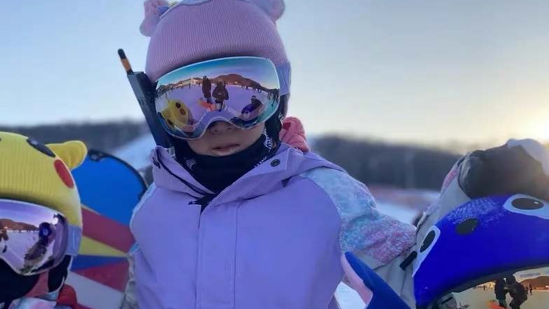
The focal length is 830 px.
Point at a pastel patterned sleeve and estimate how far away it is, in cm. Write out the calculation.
Pixel: (368, 228)
Edge pixels: (323, 168), (413, 296)
Apparent size = sqrt((413 - 323)^2 + (296 - 168)^2) = 156 px
Real size: about 22.0 cm
Distance = focal length * real size / apparent size = 830 * 22.0 / 156 = 117.1 cm
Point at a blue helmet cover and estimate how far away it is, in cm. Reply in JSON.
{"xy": [496, 242], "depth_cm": 98.8}
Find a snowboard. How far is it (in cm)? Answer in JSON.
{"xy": [103, 237], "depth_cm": 142.3}
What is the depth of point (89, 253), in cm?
140.8
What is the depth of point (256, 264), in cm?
121.1
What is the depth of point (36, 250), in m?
1.11
